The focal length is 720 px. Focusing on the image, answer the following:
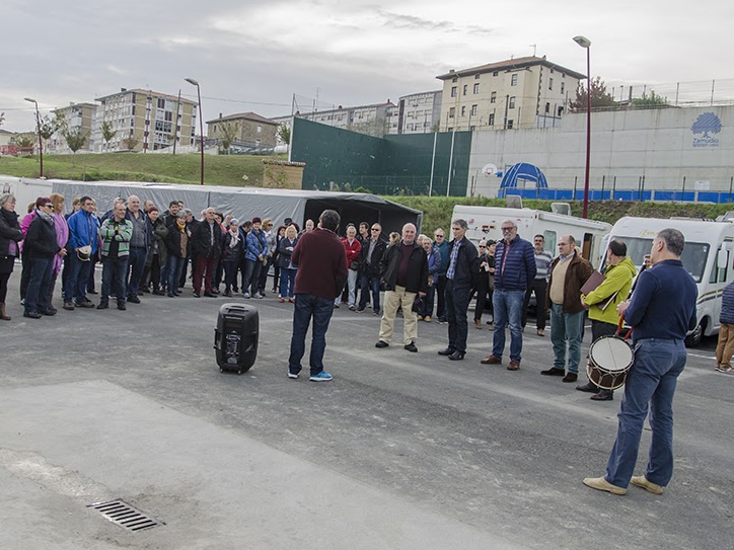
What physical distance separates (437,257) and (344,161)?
42066 mm

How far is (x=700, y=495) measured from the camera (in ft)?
19.0

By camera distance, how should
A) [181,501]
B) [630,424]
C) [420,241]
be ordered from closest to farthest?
[181,501] < [630,424] < [420,241]

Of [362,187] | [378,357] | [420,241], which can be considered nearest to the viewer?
[378,357]

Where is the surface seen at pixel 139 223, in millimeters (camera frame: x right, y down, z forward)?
(-4310, -980, 13326)

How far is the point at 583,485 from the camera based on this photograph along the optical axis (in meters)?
5.66

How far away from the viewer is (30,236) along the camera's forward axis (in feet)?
34.6

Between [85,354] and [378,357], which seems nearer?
[85,354]

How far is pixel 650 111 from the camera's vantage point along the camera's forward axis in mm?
47349

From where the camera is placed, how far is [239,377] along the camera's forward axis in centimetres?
813

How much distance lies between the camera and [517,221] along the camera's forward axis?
770 inches

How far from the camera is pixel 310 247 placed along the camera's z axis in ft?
27.4

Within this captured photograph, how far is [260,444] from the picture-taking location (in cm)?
575

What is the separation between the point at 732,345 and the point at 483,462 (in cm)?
855

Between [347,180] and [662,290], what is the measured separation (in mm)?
51123

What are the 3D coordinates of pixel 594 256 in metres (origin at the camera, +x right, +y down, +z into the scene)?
(6.84, -0.55, 22.08)

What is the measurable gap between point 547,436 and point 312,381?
107 inches

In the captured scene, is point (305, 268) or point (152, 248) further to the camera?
point (152, 248)

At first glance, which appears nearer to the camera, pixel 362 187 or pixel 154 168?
pixel 362 187

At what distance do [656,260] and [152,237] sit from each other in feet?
37.4

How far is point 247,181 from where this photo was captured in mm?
69462

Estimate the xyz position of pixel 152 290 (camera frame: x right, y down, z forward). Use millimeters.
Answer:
(-4699, 333, 15439)

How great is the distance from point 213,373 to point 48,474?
348 cm
